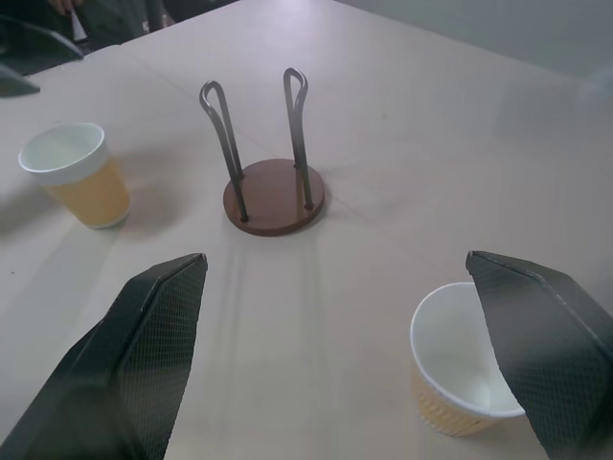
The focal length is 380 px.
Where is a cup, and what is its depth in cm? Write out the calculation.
Position in the image: (92, 181)
Endpoints: (57, 199), (108, 147)
Size in the image = √((108 − 57)² + (199 − 147)²) = 73 px
True size ≈ 6.8 cm
Depth = focal length × true size / size in the image = 380 × 6.8 / 73 = 35.4 cm
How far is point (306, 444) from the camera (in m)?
0.244
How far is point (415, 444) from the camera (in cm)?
23.9
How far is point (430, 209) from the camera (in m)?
0.371
